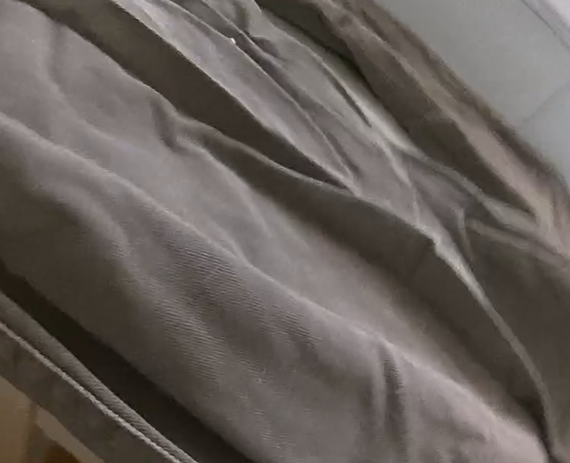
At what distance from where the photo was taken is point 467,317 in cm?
16.1

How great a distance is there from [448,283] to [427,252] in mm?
14

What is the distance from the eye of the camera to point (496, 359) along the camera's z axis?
0.162 meters

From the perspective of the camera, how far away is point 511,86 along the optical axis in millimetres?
410

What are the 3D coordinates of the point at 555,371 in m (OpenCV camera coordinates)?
(0.127, 0.052, 0.183)

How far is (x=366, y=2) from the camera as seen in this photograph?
37.5cm

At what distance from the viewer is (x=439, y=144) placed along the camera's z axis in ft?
0.849

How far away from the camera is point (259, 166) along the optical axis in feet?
0.481

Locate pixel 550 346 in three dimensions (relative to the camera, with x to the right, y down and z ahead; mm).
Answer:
(126, 43, 189)

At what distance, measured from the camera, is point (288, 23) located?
0.262 m

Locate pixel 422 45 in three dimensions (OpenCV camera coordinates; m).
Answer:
(0.130, -0.174, 0.395)

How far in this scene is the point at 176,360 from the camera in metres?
0.089

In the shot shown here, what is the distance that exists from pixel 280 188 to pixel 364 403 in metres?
0.070

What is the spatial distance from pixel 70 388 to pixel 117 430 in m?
0.012

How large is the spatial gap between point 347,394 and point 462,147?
200 mm

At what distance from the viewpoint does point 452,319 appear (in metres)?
0.160
